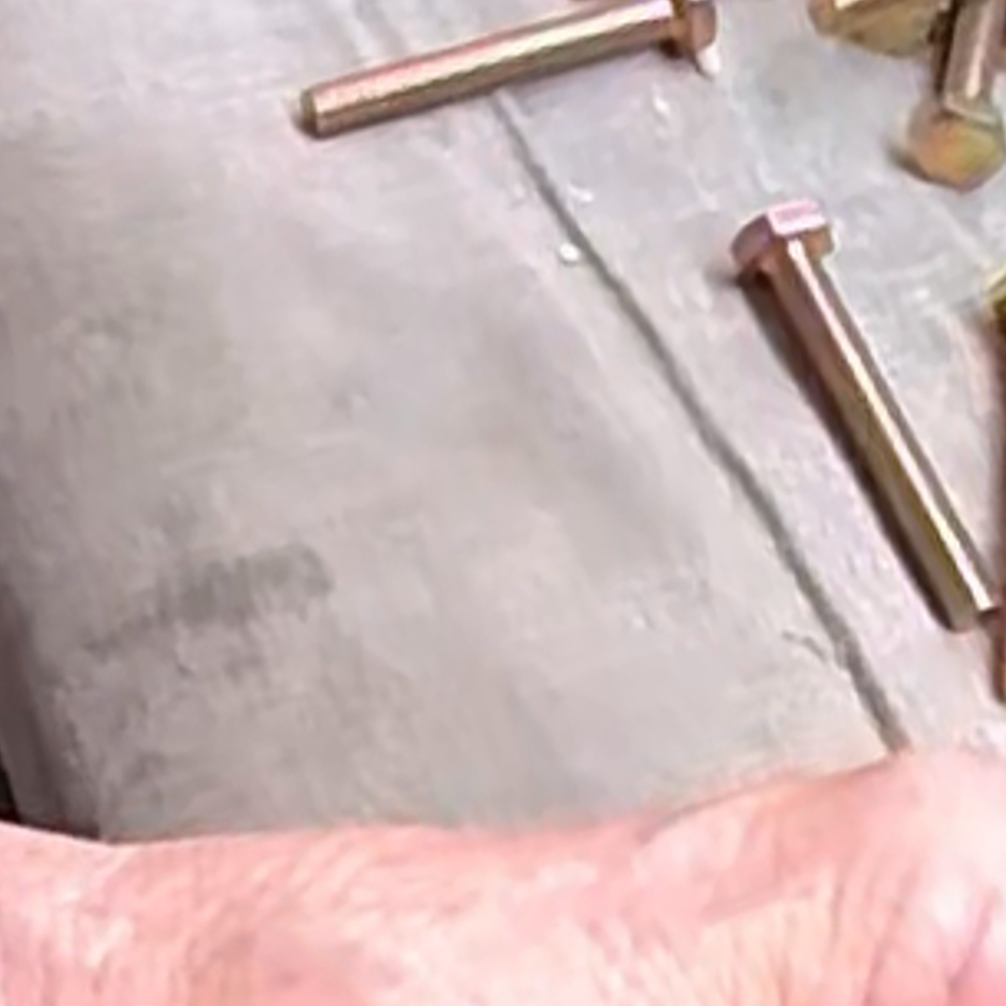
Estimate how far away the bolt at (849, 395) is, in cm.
27.3
